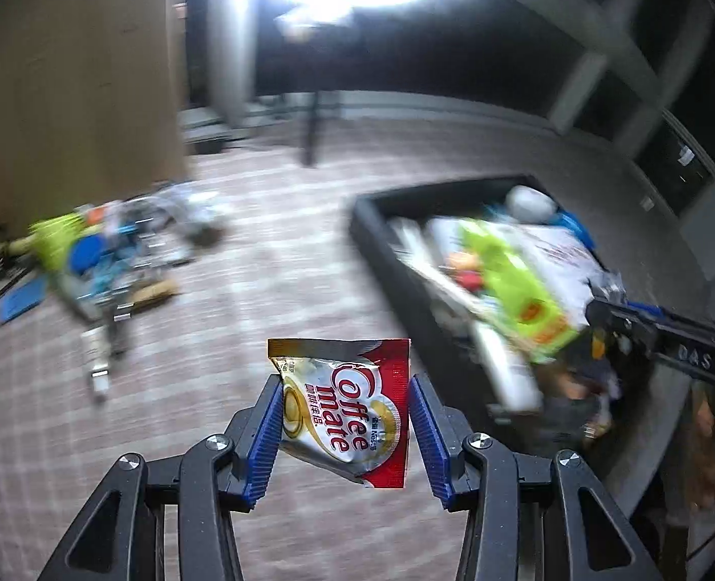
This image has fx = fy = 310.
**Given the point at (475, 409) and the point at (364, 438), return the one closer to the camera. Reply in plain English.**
The point at (364, 438) sits closer.

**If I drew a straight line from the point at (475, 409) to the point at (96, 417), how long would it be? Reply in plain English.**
It comes to 29.3 cm.

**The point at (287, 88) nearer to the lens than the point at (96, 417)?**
Nope

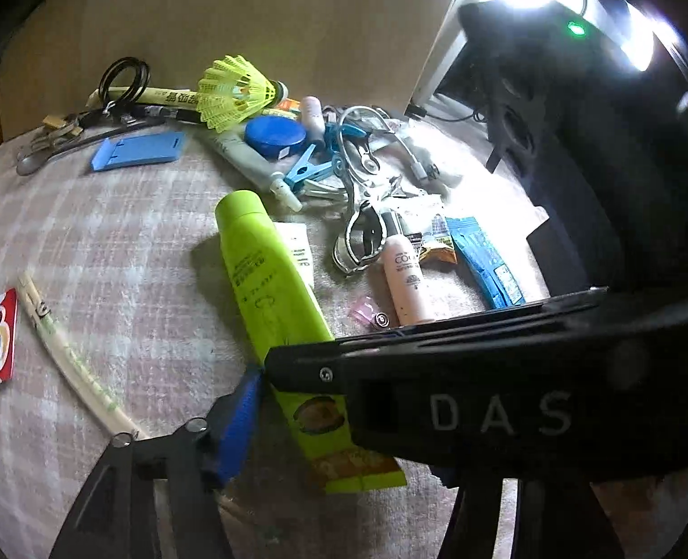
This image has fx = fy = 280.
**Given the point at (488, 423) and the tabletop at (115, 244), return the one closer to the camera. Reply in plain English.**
The point at (488, 423) sits closer.

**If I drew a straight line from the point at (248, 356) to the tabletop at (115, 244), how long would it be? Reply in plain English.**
It comes to 9.5 cm.

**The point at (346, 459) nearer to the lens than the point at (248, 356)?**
Yep

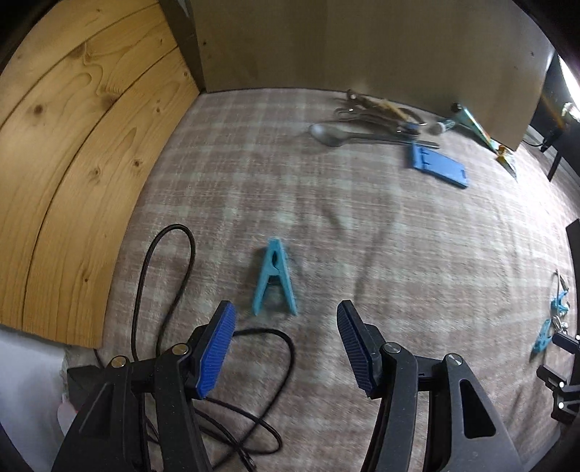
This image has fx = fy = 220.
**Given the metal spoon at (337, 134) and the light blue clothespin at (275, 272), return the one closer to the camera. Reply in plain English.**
The light blue clothespin sits closer.

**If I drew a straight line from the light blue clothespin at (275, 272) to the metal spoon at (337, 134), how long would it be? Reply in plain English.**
It comes to 19.1 cm.

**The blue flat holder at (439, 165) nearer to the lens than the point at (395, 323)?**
Nope

